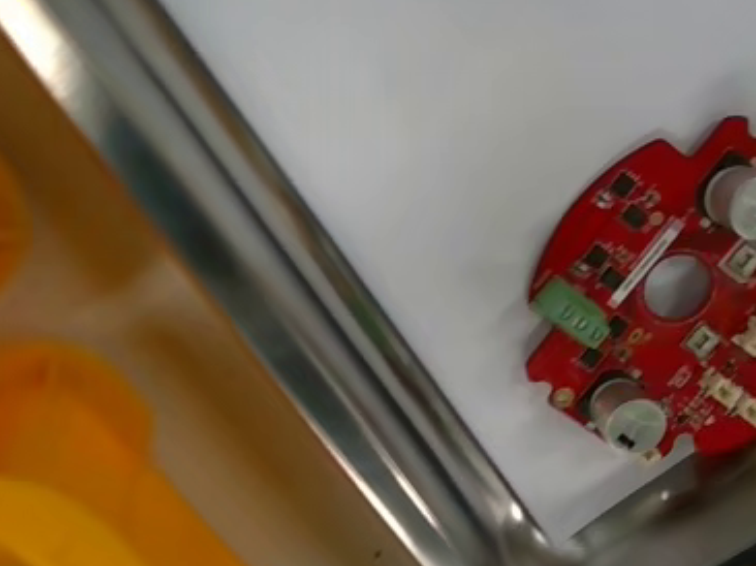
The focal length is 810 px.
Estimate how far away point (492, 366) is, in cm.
22.1
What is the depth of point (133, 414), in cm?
20.5
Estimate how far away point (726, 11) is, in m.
0.193
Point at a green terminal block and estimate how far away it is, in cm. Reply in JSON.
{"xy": [560, 304], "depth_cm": 20.7}
